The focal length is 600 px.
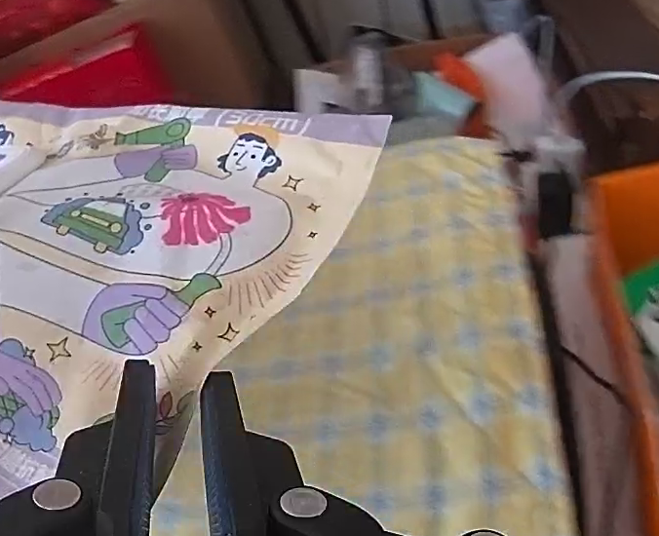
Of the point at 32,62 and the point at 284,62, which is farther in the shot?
the point at 284,62

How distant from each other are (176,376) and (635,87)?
51.9 centimetres

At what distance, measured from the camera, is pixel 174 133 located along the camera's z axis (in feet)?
0.597

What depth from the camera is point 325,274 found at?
42.1cm

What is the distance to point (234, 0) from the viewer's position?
2.963 feet

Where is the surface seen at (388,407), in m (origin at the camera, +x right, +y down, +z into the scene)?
(0.036, 0.079, 0.336)

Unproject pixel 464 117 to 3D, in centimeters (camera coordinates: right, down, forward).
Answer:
(18.3, -19.0, 75.4)

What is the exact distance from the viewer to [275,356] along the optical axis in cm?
38.2

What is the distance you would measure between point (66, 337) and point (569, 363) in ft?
1.217

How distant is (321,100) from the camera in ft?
2.689

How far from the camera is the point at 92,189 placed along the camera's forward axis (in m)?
0.172

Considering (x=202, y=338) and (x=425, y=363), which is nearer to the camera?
(x=202, y=338)

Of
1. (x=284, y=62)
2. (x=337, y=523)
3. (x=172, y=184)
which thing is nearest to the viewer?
(x=337, y=523)

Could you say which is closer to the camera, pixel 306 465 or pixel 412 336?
pixel 306 465

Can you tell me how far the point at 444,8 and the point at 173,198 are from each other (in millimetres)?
1136

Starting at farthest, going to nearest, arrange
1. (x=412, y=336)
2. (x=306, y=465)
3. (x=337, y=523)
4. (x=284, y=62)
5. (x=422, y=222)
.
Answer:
1. (x=284, y=62)
2. (x=422, y=222)
3. (x=412, y=336)
4. (x=306, y=465)
5. (x=337, y=523)

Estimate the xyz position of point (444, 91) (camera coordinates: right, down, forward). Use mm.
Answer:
(163, -233, 781)

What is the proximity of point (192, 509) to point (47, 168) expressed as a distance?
0.219 m

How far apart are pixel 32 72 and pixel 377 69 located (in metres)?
0.489

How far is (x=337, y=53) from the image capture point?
112.5 centimetres

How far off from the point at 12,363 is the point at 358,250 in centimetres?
31.0

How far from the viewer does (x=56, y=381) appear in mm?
136

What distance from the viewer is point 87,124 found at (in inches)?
7.71
